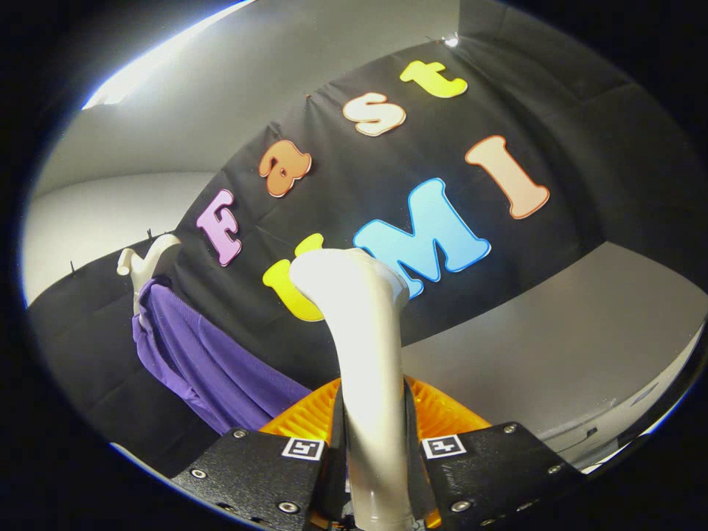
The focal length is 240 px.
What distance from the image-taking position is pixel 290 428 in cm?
7.6

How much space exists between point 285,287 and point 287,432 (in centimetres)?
85.8

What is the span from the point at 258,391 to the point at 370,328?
0.292m

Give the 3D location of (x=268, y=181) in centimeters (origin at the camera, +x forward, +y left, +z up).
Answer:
(87.0, 34.6, 38.2)

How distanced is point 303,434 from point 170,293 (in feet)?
1.212

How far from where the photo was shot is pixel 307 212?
2.719 ft

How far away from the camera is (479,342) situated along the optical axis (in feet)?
1.094

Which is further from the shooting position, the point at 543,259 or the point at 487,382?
the point at 543,259

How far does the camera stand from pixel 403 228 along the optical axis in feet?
2.336

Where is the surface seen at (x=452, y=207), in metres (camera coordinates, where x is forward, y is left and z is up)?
(0.647, -0.284, 0.197)

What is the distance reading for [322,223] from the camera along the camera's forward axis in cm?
81.2

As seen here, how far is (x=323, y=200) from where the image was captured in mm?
799

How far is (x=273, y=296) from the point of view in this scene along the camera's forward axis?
0.924m

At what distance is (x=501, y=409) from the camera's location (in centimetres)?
18.9

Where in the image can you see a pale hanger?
(150,258)

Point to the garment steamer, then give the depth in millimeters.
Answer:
[364, 354], 112 millimeters

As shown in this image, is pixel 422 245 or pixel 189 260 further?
pixel 189 260

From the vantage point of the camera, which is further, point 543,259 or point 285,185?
point 285,185

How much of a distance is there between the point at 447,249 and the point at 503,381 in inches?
19.90
